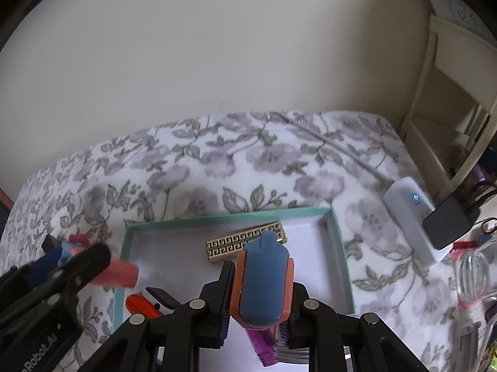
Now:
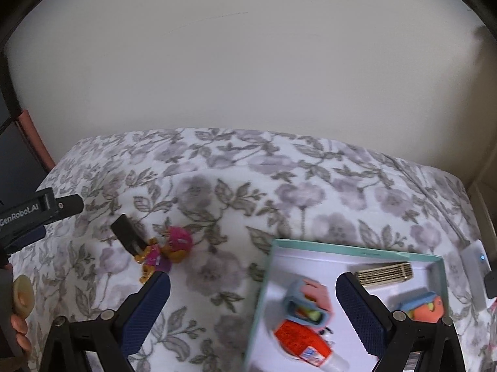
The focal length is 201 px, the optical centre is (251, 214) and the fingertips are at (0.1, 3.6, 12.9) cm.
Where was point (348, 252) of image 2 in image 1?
[196, 224]
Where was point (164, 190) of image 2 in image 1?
[77, 206]
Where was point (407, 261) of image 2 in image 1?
[279, 220]
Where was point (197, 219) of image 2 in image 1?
[94, 224]
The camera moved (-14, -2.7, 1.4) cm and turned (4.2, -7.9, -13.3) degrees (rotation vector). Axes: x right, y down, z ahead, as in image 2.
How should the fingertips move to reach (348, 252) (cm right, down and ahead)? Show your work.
Same point in image 1: (196, 224)
Lens distortion: too large to triangulate
Estimated depth ≈ 19.8 cm
Right of the camera ≈ 10.6 cm
Down from the camera ≈ 4.2 cm
From the fingertips = (right, down, depth) - fingertips = (10.6, 4.2, 19.8) - (0.1, 3.6, 12.9) = (10.5, 0.6, 6.9) cm
Between the fingers? no
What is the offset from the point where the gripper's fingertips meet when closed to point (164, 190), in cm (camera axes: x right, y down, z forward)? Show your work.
Same point in image 1: (77, 206)
Lens distortion: too large to triangulate
Estimated depth ≈ 30.5 cm
Right of the camera ≈ -14.1 cm
Down from the camera ≈ -3.8 cm
From the fingertips = (right, down, depth) - fingertips = (-14.1, -3.8, 30.5) - (0.1, 3.6, 12.9) = (-14.2, -7.4, 17.6) cm
Between the fingers? no
